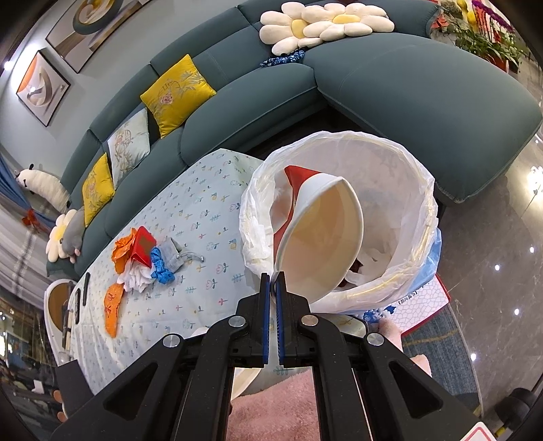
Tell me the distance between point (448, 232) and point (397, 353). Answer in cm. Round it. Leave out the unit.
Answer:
73
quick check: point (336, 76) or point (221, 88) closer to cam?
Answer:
point (336, 76)
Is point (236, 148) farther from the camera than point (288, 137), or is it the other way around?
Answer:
point (288, 137)
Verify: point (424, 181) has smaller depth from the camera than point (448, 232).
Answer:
Yes.
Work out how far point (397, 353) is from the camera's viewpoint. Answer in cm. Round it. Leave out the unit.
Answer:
6
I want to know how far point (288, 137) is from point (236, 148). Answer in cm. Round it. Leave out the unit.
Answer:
37
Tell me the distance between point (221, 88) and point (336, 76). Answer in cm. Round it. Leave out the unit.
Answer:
78
